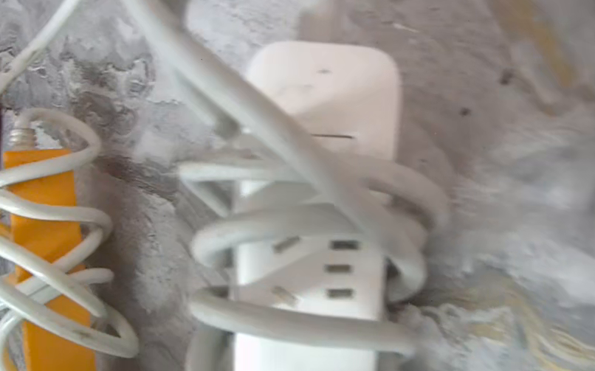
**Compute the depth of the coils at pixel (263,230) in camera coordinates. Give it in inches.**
Approx. 4.8 inches.

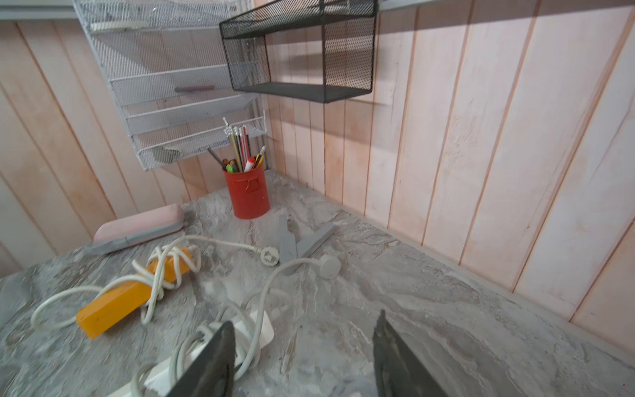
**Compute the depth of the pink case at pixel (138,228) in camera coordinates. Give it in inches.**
Approx. 20.1 inches.

